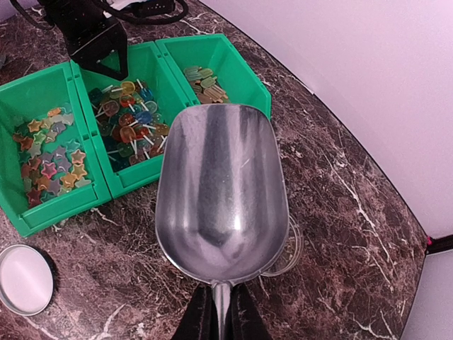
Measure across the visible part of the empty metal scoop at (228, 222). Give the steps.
Actual span ≈ 5.7 cm
Edges: (156, 222), (288, 222)
Span in the image = 288 - 156 = 132 px
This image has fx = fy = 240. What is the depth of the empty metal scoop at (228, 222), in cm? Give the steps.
Distance = focal length * actual span / span in the image = 240 * 5.7 / 132 = 10.4 cm
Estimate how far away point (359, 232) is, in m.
0.39
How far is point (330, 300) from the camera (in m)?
0.32
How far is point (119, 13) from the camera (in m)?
0.22
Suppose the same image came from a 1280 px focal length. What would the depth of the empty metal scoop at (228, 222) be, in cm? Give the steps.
Distance = focal length * actual span / span in the image = 1280 * 5.7 / 132 = 55.3 cm
